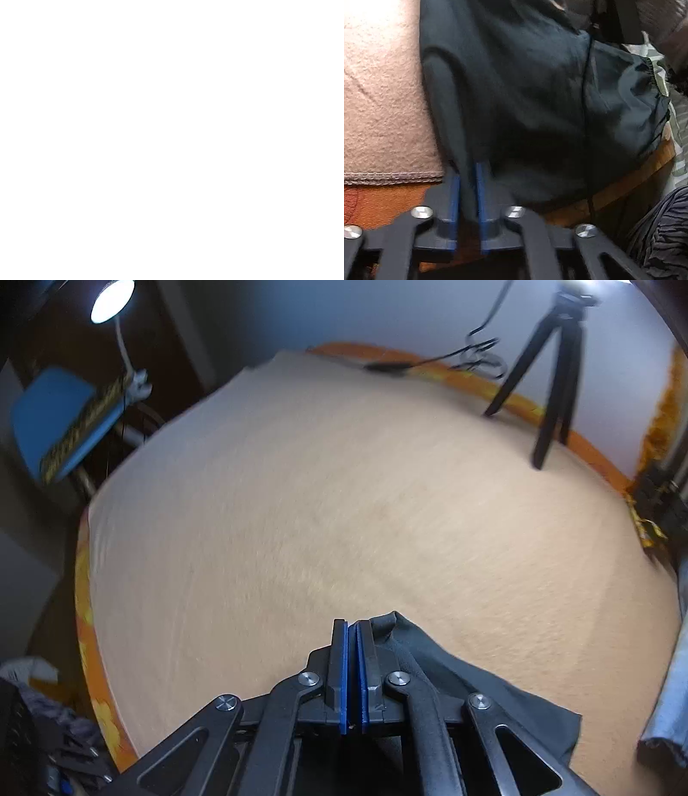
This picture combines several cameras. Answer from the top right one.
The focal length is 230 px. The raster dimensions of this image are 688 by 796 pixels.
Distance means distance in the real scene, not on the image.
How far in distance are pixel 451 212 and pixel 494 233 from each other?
19 mm

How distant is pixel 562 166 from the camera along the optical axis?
16.6 centimetres

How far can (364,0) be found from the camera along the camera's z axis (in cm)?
11.9

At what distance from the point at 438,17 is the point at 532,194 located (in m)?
0.13

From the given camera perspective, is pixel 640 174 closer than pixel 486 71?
No

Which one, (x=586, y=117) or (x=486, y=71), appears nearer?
(x=486, y=71)

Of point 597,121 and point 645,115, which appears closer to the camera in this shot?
point 597,121

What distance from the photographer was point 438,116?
0.394 ft

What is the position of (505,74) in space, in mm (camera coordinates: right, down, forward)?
(-7, -46, 157)

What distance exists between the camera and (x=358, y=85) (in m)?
0.10

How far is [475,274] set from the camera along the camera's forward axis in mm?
110

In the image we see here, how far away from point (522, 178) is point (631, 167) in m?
0.15

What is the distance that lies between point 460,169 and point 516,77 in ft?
0.27

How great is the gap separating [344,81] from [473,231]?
0.353 feet

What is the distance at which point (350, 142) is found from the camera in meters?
0.09

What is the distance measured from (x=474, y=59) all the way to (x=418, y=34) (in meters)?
0.05

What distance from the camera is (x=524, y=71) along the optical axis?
0.17 m

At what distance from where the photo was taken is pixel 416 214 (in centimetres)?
7.7

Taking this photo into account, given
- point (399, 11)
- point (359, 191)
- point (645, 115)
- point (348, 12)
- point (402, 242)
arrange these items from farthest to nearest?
point (645, 115)
point (399, 11)
point (348, 12)
point (359, 191)
point (402, 242)

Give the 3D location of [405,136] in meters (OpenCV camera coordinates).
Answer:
(-0.057, -0.001, 0.110)

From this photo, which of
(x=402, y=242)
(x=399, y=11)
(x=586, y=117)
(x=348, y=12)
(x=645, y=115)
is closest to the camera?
(x=402, y=242)

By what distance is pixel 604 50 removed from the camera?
0.976 ft

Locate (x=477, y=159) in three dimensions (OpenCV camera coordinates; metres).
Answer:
(-0.021, 0.011, 0.127)
